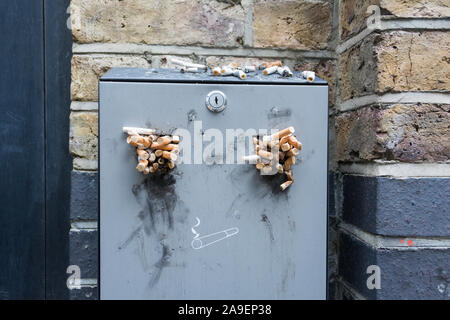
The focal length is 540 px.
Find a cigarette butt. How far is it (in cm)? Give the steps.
Pixel: (187, 64)
Edge pixels: (170, 60), (206, 67)
Apparent span = sqrt((206 - 170)^2 + (67 - 60)^2) = 37 px
Actual span ≈ 4.6 cm
Depth = focal length * actual span / apparent span = 540 * 4.6 / 37 = 67.1 cm
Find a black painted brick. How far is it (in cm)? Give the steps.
Pixel: (84, 196)
Edge pixels: (83, 219), (84, 172)
Apparent span = sqrt((84 - 83)^2 + (219 - 172)^2) = 47 px
Actual span ≈ 6.6 cm
Depth = focal length * actual span / apparent span = 540 * 6.6 / 47 = 75.8 cm
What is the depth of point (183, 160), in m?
0.626
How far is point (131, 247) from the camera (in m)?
0.626
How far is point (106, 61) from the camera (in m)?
0.759
